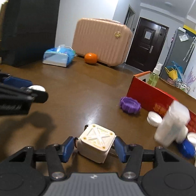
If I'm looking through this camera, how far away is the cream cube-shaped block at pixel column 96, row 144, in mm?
130 mm.
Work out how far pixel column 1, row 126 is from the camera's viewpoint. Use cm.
15.9 cm.
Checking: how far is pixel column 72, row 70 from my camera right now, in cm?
45.0 cm.
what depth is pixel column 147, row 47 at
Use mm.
4147 mm.
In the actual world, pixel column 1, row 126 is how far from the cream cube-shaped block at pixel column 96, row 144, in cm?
16.9 cm.
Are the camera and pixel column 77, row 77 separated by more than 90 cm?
Nope.
